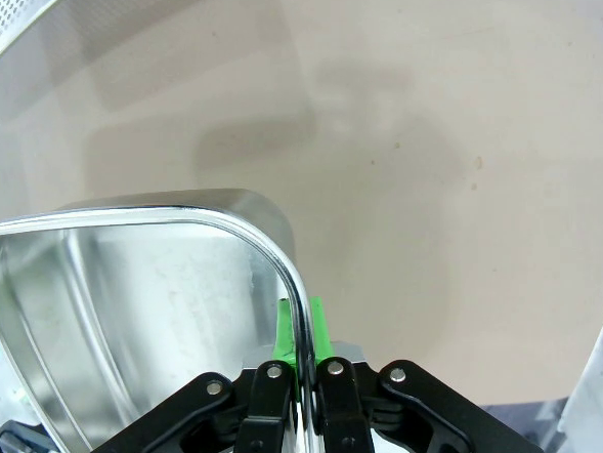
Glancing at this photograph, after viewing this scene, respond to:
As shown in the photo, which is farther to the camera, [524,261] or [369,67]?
[524,261]

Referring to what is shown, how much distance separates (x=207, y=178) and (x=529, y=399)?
0.470 metres

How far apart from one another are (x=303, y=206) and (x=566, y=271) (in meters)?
0.293

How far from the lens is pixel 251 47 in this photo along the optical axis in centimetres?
30.3

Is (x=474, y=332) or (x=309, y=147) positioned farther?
(x=474, y=332)

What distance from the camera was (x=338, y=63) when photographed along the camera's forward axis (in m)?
0.300

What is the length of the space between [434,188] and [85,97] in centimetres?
36.2

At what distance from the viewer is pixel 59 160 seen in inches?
13.93

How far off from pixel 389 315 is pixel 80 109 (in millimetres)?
391

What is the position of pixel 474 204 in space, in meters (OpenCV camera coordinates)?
(0.162, -0.021, 0.323)

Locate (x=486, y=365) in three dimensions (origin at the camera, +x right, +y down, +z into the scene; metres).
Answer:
(0.214, 0.158, 0.372)

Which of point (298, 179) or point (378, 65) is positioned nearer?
point (378, 65)

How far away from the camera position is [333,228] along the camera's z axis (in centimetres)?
34.5

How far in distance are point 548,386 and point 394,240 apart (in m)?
0.302

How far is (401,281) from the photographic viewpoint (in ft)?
1.158

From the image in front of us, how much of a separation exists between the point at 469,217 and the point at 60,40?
0.467 metres

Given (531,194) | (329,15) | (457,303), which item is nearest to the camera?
(329,15)

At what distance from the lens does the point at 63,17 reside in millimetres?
304

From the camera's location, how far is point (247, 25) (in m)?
0.297

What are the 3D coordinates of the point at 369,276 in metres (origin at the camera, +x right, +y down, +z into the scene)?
(0.066, 0.048, 0.355)

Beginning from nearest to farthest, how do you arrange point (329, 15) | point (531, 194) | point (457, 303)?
point (329, 15), point (531, 194), point (457, 303)

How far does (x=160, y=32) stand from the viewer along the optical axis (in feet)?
1.000

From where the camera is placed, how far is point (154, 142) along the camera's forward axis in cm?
33.8
